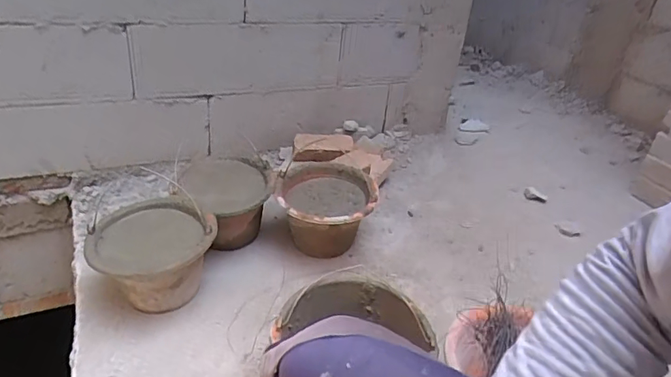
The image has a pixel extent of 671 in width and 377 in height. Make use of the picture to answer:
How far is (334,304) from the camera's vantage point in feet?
2.736

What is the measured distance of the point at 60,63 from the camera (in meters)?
1.243

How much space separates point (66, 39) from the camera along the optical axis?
47.97 inches

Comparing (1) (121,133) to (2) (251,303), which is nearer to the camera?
(2) (251,303)

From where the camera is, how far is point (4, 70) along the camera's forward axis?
47.22 inches

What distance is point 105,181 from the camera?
4.622 ft

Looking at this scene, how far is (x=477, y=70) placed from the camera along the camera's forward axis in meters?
2.602

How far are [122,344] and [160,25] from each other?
804 mm

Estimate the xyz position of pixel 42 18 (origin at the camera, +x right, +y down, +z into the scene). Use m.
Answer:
(-0.694, -0.403, 1.170)

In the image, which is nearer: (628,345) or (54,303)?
(628,345)

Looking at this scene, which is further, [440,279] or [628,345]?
[440,279]

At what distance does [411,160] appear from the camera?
1709 millimetres

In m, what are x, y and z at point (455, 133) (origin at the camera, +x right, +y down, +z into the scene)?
(0.464, -0.213, 1.919)

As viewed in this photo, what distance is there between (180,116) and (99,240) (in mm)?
541

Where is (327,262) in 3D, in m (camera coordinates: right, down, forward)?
(-0.019, 0.181, 1.207)

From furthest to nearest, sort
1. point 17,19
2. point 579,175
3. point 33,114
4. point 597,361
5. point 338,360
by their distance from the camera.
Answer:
point 579,175, point 33,114, point 17,19, point 338,360, point 597,361

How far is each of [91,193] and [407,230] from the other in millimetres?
895

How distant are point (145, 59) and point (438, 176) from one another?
0.998m

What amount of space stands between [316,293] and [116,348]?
0.450 m

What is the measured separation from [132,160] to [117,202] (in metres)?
0.149

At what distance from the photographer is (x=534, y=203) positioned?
151.5 cm

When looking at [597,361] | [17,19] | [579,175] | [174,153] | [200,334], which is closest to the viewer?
[597,361]

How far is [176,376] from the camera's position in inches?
36.46
